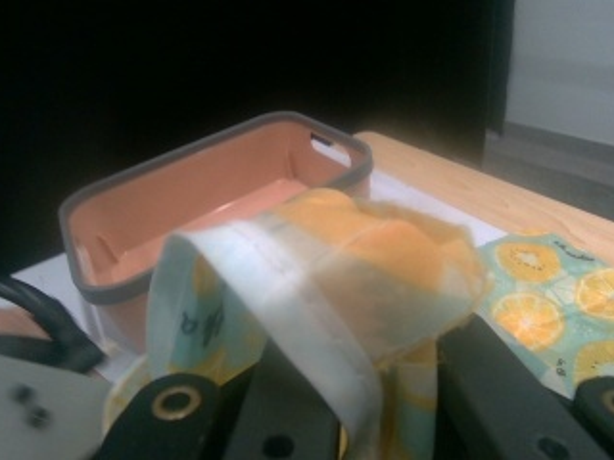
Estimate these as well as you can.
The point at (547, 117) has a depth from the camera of 153.1 cm.
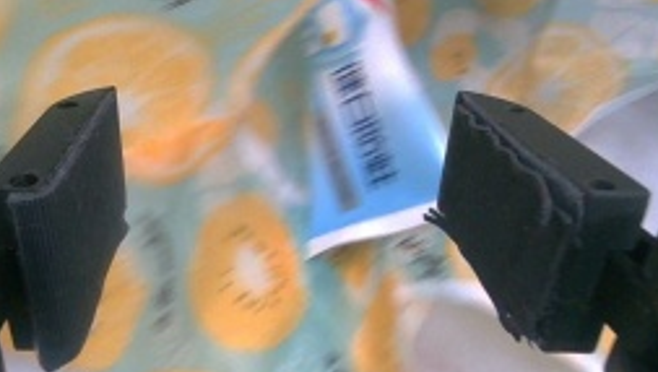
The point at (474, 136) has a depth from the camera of 10.4 cm.
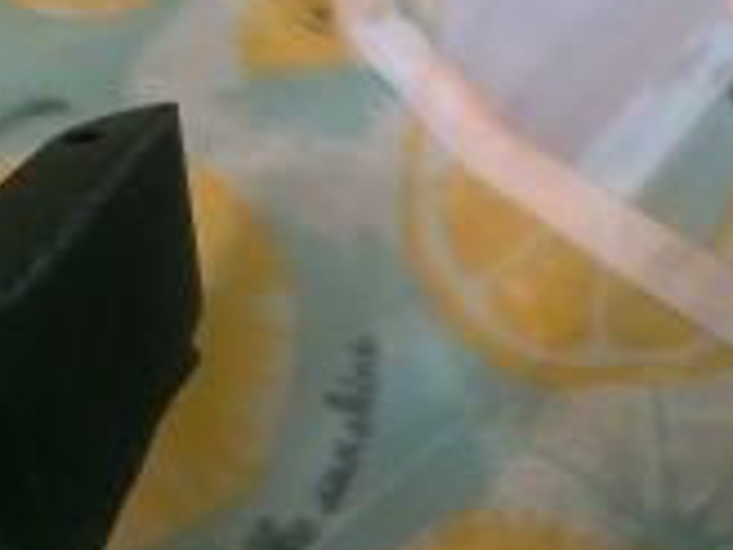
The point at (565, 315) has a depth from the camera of 13.4 cm.
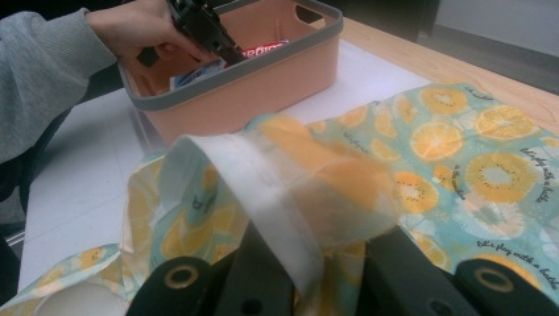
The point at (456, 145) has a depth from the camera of 27.2 cm.
